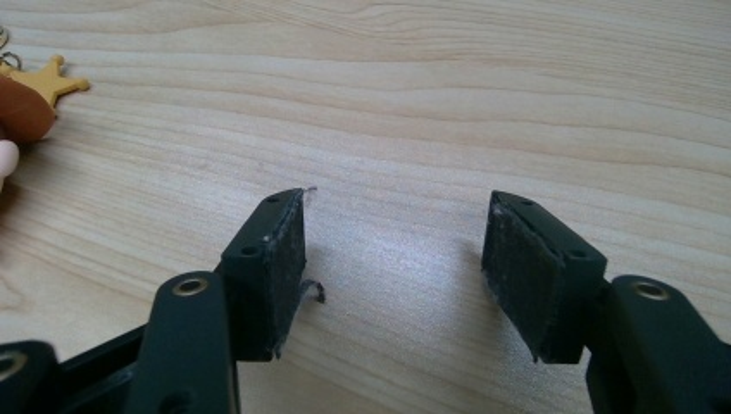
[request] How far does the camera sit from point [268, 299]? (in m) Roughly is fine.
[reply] 0.07 m.
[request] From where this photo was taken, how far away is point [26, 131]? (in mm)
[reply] 121 mm.
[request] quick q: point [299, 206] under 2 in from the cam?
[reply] No.
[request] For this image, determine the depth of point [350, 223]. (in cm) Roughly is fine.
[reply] 11 cm.
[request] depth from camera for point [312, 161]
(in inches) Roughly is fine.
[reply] 5 in.
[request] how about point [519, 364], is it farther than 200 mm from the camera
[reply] No.
